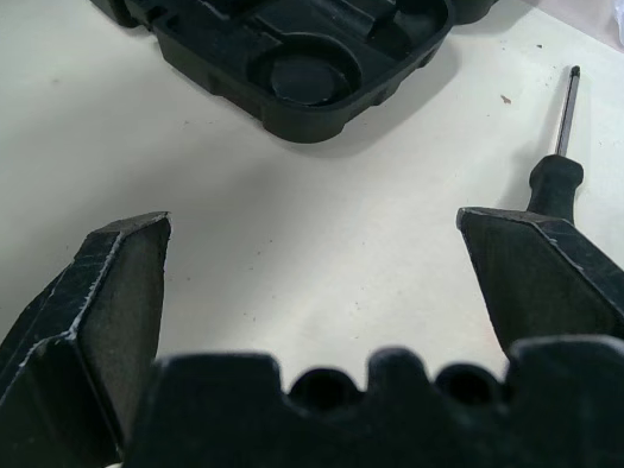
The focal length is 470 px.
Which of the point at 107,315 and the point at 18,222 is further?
the point at 18,222

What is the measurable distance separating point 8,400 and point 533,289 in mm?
75

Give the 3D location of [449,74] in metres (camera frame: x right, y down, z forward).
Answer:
(0.080, -0.093, 0.270)

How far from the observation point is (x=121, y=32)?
0.252m

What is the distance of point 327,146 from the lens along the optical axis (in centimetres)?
23.2

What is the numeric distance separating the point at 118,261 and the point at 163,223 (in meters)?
0.030

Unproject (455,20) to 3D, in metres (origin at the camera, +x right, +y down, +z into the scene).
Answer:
(0.090, -0.134, 0.290)

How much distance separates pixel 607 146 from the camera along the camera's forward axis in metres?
0.254

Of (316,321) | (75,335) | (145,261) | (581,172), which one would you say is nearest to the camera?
(75,335)

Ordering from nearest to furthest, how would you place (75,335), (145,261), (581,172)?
(75,335) < (145,261) < (581,172)

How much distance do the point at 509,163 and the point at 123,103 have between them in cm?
19.8

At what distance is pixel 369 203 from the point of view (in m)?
0.219

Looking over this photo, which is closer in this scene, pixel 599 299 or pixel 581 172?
pixel 599 299

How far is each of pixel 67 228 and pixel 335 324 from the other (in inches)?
4.67

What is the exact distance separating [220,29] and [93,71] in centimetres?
7.2

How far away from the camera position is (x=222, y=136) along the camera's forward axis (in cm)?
22.6

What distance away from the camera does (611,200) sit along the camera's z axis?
235mm

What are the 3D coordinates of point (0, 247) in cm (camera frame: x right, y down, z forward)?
(-12.8, 0.6, 18.3)

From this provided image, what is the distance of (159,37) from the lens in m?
0.235

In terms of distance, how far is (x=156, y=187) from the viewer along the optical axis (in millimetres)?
207

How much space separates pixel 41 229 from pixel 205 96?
0.337 ft

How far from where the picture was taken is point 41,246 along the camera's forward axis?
18.6 centimetres
